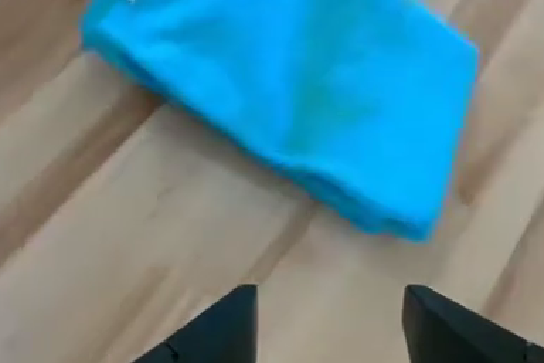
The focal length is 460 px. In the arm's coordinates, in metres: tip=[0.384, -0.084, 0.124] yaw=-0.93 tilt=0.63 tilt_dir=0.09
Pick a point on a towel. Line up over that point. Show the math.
Towel: at (303, 54)
Spot straight below the gripper: (227, 310)
Offset right in the image ≈ 0.032 m
Offset up in the image ≈ 0.130 m
Image right, in the arm's axes = (cos(yaw), sin(yaw)) = (cos(-0.93), sin(-0.93)) = (0.598, -0.802)
Image up, in the arm's axes = (-sin(yaw), cos(yaw)) = (0.802, 0.598)
Move = offset right * image right + offset up * image up = 0.032 * (0.598, -0.802) + 0.130 * (0.802, 0.598) = (0.123, 0.052) m
Goal = tip + move = (0.384, -0.084) + (0.123, 0.052) = (0.507, -0.032) m
Distance to move = sqrt(0.123^2 + 0.052^2) = 0.134 m
Lined up before the move (within 0.02 m)? 0.134 >= 0.02, so no
